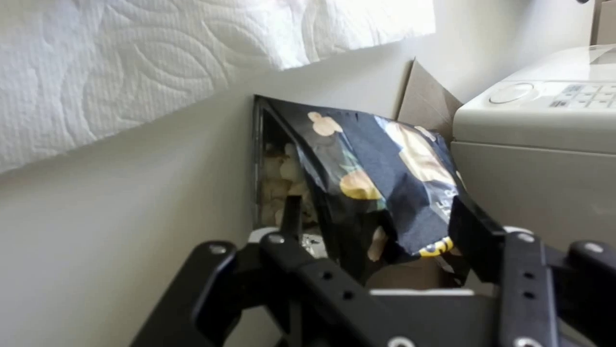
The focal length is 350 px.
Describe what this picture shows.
Black gripper parts reach toward a dark printed packet with pale chunks showing at one end, with white paper towel and a white appliance with buttons nearby.
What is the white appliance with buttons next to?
A dark printed packet and a piece of brown cardboard
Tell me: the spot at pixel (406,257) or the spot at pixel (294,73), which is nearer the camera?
The spot at pixel (406,257).
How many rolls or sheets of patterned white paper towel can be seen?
There is one piece of patterned white paper towel in view.
